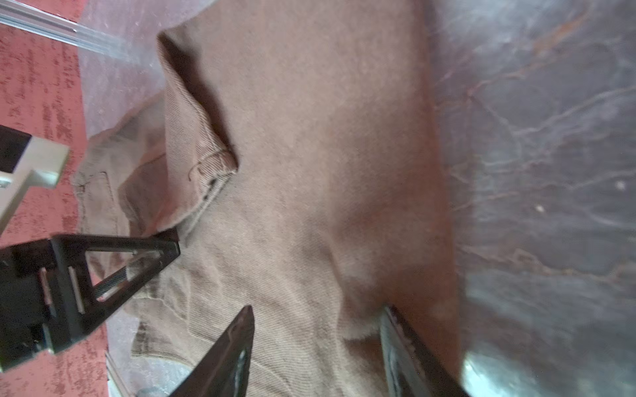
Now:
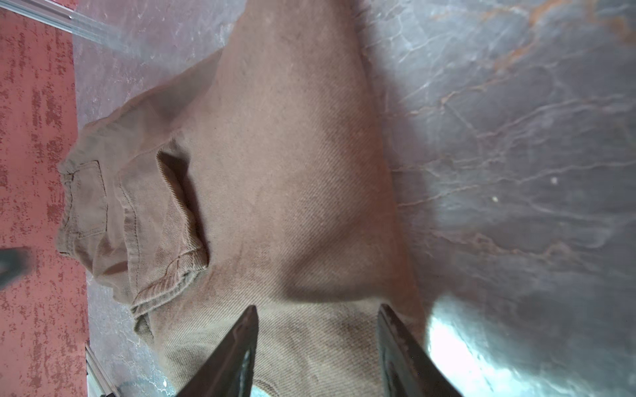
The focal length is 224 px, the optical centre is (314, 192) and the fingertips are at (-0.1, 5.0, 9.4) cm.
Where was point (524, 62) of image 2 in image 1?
[575, 38]
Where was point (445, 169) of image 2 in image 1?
[474, 174]
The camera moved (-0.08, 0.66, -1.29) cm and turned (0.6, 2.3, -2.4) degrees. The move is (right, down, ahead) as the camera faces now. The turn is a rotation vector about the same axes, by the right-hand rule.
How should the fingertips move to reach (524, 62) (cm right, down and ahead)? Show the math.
Match in image 1: (575, 38)
Lens distortion: small
Corrected for the turn = (575, 38) rotated by (-0.6, -2.3, 2.4) degrees = (559, 58)
Disparity in x = 559 - 524 = 35 px
Pixels from centre = 559 - 314 = 245 px
Depth = (focal length * move right - pixels from centre * move ahead) / disparity = (224 * (-0.08) - 245 * (-1.29)) / 35 = (-17.92 - (-316.05)) / 35 = 298.13 / 35 = 8.5 cm
Right of the camera ~ 8.0 cm
Down from the camera ~ -4.7 cm
From the fingertips = (right, down, depth) - fingertips = (8.0, -4.7, 8.5) - (-0.1, 5.0, 9.4) = (8.1, -9.7, -0.9) cm
Is that point where the fingertips would close? no
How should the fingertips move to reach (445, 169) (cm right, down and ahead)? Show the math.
Match in image 1: (474, 174)
Lens distortion: small
Corrected for the turn = (474, 174) rotated by (-0.6, -2.3, 2.4) degrees = (461, 183)
Disparity in x = 461 - 445 = 16 px
Pixels from centre = 461 - 314 = 147 px
Depth = (focal length * move right - pixels from centre * move ahead) / disparity = (224 * (-0.08) - 147 * (-1.29)) / 16 = (-17.92 - (-189.63)) / 16 = 171.71 / 16 = 10.7 cm
Right of the camera = (x - centre x) * depth / focal length = (445 - 314) * 10.7 / 224 = 6.3 cm
Down from the camera = (y - centre y) * depth / focal length = (169 - 192) * 10.7 / 224 = -1.1 cm
From the fingertips = (right, down, depth) - fingertips = (6.3, -1.1, 10.7) - (-0.1, 5.0, 9.4) = (6.4, -6.1, 1.3) cm
Is that point where the fingertips would close? no
